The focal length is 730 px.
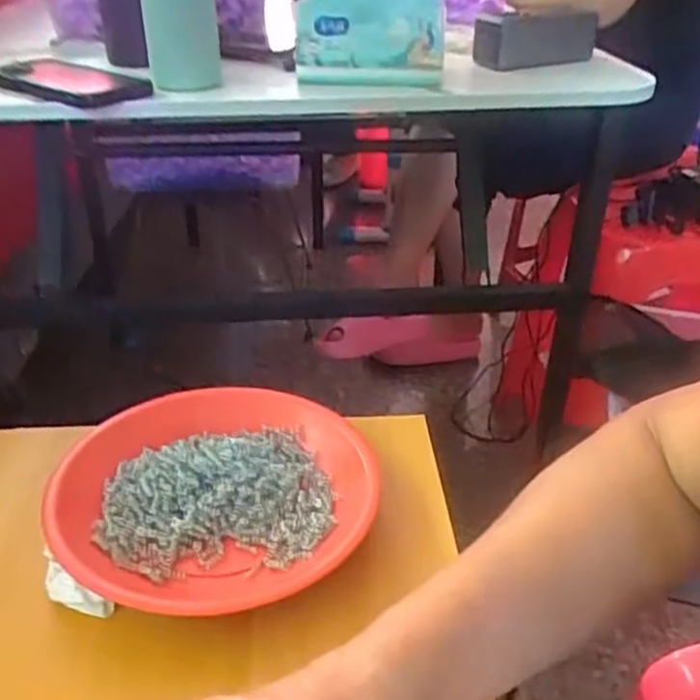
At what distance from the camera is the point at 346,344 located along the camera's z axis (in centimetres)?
129.3

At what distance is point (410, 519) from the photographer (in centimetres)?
47.1

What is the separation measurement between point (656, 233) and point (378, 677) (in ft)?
2.936

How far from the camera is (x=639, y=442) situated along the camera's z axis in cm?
35.9

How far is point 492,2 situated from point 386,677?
0.953 meters

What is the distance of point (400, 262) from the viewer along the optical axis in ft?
4.820

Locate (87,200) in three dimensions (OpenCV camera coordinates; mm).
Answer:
(-521, -297, 1456)

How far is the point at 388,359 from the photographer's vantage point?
147.4cm

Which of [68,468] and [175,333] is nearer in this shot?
[68,468]

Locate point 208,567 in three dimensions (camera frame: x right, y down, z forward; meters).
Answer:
(-0.081, 0.124, 0.420)

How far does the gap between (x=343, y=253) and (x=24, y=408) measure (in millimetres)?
1020

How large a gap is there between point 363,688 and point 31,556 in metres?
0.236

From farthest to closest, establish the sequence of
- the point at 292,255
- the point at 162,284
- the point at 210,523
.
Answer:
the point at 292,255 → the point at 162,284 → the point at 210,523

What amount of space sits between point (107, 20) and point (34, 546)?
0.612m

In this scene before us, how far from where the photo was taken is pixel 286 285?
2.108m

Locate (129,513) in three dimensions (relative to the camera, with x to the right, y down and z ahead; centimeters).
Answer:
(-13.3, 9.9, 44.4)

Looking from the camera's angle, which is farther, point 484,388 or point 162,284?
point 162,284

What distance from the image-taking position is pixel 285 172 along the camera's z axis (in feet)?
5.139

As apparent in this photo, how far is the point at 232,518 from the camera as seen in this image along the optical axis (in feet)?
1.447

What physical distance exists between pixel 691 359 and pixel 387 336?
26.93 inches

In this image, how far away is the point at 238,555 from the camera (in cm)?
42.8

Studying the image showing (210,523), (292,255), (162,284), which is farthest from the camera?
(292,255)
